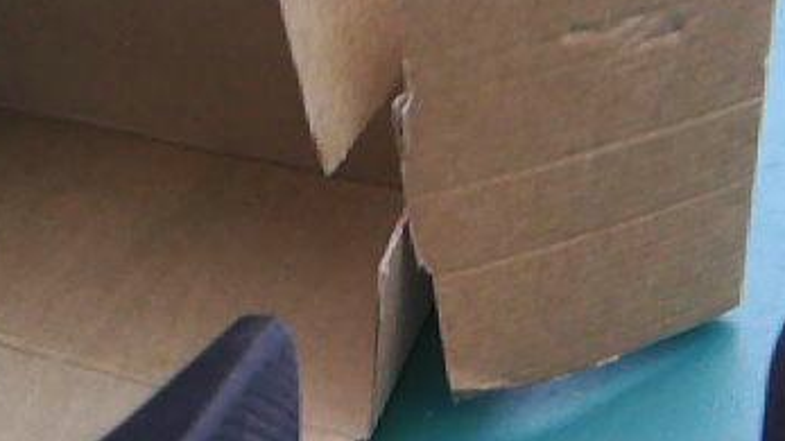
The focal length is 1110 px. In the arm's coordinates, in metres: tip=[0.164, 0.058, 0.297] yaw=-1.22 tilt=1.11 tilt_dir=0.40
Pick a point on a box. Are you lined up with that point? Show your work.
Box: pixel (139, 193)
Spot straight below the gripper: below the image
Offset right in the image ≈ -0.161 m
Offset up in the image ≈ 0.198 m
Image right, in the arm's axes = (cos(yaw), sin(yaw)) = (cos(-1.22), sin(-1.22)) = (0.344, -0.939)
Image up, in the arm's axes = (-sin(yaw), cos(yaw)) = (0.939, 0.344)
Move = offset right × image right + offset up × image up = -0.161 × (0.344, -0.939) + 0.198 × (0.939, 0.344) = (0.131, 0.219) m
New position = tip + move = (0.164, 0.058) + (0.131, 0.219) = (0.295, 0.277) m
Length of the move = √(0.131² + 0.219²) = 0.255 m
Lined up (within 0.02 m)? 0.255 ≥ 0.02, so no
